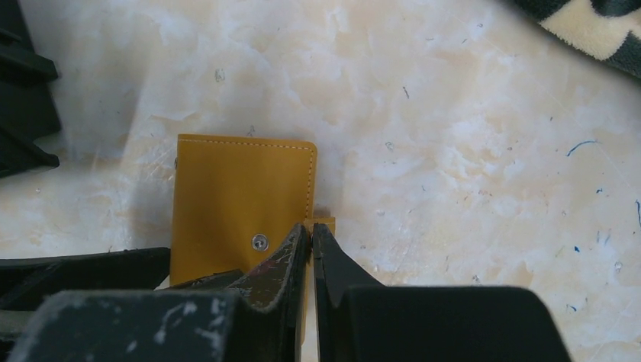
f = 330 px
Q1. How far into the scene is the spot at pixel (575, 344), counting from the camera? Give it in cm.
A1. 18.8 centimeters

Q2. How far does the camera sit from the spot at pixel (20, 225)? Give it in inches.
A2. 7.4 inches

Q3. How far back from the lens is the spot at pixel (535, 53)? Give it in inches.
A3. 7.3 inches

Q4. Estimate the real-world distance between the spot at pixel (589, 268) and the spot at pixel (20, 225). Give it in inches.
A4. 13.0 inches

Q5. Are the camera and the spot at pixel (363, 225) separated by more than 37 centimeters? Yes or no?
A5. no

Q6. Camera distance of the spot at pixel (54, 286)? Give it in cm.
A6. 13.4 centimeters

